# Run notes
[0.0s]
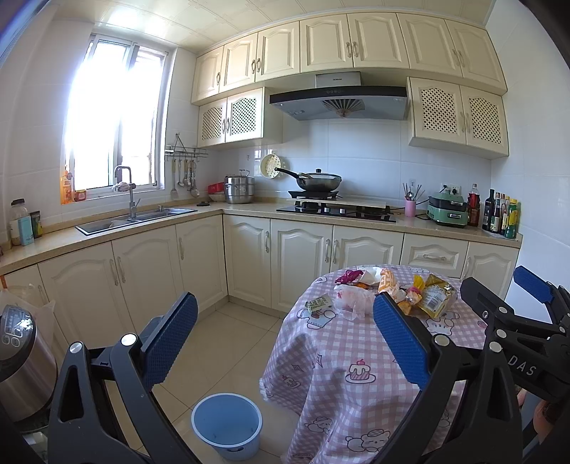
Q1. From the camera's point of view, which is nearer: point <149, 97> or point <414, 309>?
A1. Point <414, 309>.

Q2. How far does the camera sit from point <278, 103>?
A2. 1.3 metres.

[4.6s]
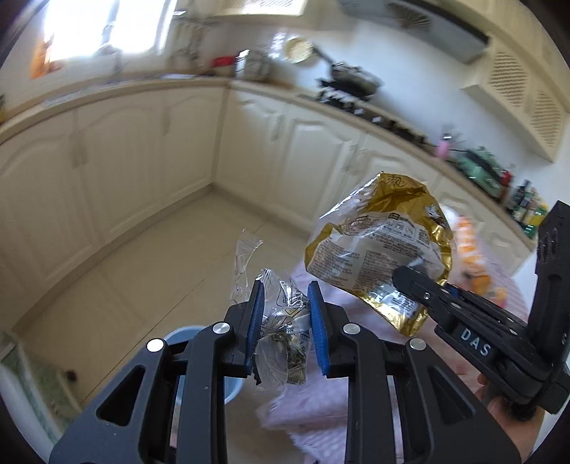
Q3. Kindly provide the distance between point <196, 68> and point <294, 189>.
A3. 1.2 metres.

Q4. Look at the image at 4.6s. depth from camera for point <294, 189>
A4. 1.2 metres.

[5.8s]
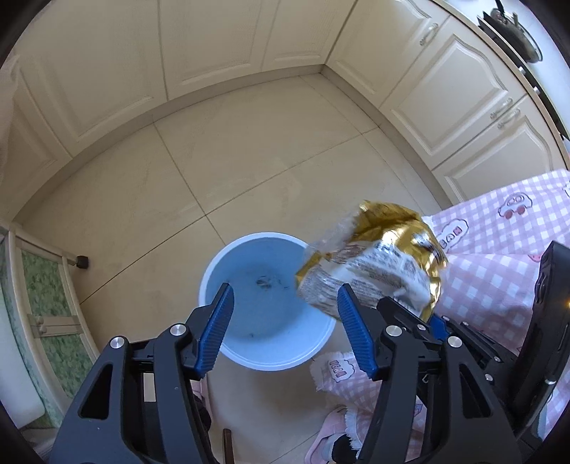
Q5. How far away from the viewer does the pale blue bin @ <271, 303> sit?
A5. 0.5 metres.

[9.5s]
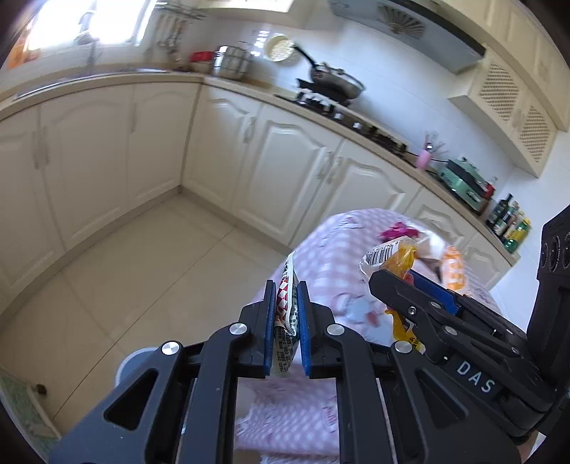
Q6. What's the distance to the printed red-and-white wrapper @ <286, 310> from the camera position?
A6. 0.1 metres.

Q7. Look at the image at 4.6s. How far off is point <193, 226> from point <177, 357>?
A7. 1.2 metres.

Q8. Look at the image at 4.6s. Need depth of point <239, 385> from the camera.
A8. 0.5 metres.

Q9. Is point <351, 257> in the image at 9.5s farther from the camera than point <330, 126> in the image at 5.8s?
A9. No.

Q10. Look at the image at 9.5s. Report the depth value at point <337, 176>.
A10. 0.9 metres.

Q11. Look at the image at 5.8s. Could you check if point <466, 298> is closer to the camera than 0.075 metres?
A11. No.

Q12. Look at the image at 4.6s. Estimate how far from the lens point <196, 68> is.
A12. 1.2 metres.

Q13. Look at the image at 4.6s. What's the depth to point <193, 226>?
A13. 1.2 metres.

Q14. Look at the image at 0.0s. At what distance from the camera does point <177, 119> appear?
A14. 1.6 metres.

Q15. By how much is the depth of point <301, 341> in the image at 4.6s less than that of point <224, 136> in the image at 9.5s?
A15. 0.9 metres.

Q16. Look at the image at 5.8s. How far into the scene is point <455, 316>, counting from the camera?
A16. 0.2 metres.

